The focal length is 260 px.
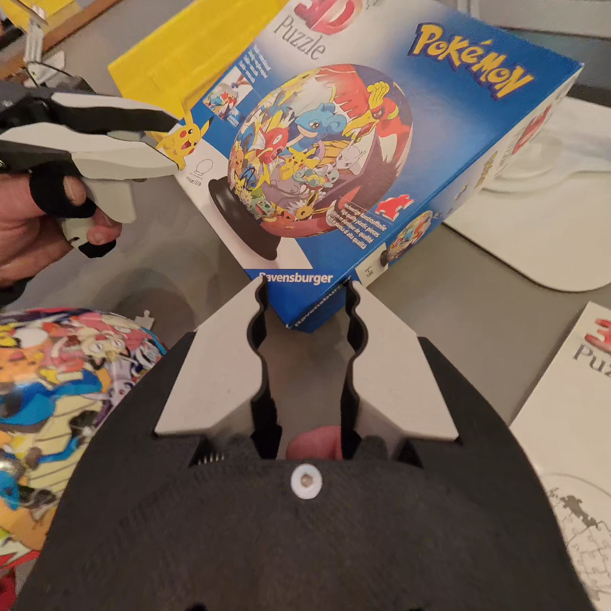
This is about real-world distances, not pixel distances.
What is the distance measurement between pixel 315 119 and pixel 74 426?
0.676 ft

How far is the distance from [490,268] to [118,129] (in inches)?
12.08

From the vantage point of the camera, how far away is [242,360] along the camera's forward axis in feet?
0.267

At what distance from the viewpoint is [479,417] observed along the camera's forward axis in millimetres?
66

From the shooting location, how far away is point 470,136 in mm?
131

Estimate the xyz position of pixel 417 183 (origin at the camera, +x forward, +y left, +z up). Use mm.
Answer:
(135, -59, 64)

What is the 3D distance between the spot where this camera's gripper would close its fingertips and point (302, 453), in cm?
11.5

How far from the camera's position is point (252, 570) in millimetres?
39

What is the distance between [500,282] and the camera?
18.4 centimetres

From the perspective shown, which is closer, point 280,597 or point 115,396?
point 280,597

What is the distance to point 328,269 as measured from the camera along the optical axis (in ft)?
0.467

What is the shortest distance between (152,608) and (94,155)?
0.691 ft

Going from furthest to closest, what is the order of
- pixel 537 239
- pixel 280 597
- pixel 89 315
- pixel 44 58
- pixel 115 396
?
pixel 44 58
pixel 537 239
pixel 89 315
pixel 115 396
pixel 280 597

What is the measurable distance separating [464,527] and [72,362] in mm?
153

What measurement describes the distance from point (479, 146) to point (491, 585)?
6.41 inches

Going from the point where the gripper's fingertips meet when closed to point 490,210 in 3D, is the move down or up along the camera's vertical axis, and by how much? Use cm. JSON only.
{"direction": "up", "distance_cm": 6.1}

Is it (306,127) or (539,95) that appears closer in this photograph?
(539,95)

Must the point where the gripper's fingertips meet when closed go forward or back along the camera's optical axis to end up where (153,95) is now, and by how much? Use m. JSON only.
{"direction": "forward", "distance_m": 0.198}

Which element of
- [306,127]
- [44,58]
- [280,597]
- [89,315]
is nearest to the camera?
[280,597]

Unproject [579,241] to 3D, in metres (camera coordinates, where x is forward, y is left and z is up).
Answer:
(0.179, -0.191, 0.045)

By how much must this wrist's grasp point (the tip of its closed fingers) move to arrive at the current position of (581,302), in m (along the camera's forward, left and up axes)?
(0.013, -0.178, -0.013)

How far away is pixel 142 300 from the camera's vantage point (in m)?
0.276

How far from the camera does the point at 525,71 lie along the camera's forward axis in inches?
5.00

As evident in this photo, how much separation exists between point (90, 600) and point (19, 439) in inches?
3.96

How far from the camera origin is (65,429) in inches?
4.19

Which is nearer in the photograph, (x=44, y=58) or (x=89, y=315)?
(x=89, y=315)

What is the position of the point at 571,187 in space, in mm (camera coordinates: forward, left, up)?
(195, -203, 90)
